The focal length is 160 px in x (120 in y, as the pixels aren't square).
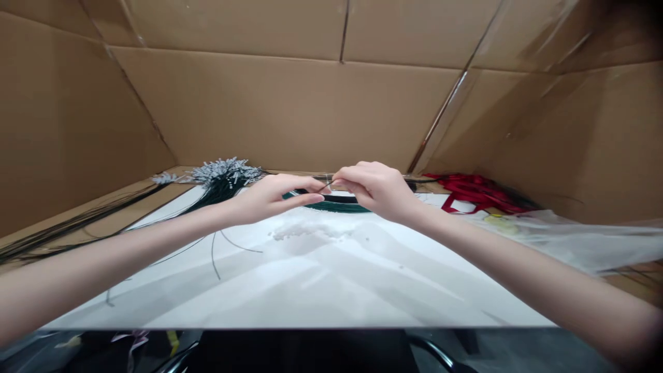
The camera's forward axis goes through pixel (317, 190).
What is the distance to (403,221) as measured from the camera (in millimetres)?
181

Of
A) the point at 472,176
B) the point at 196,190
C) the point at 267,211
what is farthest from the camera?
the point at 472,176

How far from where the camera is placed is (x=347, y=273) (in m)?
0.272

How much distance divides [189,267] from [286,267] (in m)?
0.159

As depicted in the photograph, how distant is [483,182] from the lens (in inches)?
23.87

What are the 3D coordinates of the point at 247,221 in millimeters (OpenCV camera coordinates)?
(-77, 46, 180)

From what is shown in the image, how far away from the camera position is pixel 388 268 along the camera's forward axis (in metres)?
0.287

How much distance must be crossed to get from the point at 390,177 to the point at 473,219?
415 mm

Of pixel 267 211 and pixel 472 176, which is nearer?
pixel 267 211

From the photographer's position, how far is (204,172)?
1.725ft

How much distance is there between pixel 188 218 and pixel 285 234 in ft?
0.673

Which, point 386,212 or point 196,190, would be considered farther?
point 196,190

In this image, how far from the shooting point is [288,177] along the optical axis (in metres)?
0.199

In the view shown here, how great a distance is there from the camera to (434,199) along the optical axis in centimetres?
52.2

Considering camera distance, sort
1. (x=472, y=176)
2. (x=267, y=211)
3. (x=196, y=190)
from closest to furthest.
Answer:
(x=267, y=211) → (x=196, y=190) → (x=472, y=176)

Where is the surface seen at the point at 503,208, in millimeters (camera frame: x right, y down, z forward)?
(546, 73, 478)

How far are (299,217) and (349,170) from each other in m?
0.259

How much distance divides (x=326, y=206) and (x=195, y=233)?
1.053 ft

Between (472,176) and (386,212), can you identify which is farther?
(472,176)

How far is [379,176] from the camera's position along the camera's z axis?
17.0cm

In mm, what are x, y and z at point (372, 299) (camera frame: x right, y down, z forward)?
(81, 213, 239)

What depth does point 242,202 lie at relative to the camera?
180mm

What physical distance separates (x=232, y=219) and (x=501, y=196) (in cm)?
76.6
